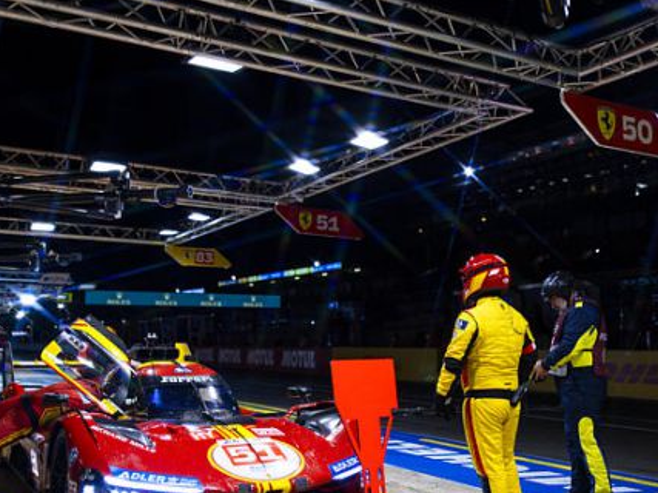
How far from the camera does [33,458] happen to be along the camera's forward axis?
241 inches

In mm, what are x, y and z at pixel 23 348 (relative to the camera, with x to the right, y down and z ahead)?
(-24375, 8264, 59011)

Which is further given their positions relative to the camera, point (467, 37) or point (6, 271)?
point (6, 271)

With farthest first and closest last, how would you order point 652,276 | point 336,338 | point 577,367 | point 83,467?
point 336,338 → point 652,276 → point 577,367 → point 83,467

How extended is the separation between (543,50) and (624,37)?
1.35 m

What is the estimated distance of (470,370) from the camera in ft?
16.3

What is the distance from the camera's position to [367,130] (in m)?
17.6

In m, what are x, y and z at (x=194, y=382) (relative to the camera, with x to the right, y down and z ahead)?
(-1.18, 1.21, 6.42)

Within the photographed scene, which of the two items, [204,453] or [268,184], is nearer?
[204,453]

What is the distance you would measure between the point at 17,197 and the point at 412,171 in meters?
24.5

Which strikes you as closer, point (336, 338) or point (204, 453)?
point (204, 453)

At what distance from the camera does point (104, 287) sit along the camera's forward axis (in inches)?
1981

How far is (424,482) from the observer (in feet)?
23.5

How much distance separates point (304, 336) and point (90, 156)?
82.0 feet

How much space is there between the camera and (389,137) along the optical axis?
17.9 m

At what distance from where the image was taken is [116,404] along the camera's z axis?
6420mm

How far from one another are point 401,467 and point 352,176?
486 inches

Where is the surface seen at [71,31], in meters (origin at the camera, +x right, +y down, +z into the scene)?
(-4.09, -3.42, 12.02)

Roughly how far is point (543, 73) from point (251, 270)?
38.9 m

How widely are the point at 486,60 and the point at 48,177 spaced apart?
9.52m

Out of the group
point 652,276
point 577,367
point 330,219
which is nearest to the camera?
point 577,367

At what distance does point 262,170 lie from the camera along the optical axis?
21.3m

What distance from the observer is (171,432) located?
5203 mm
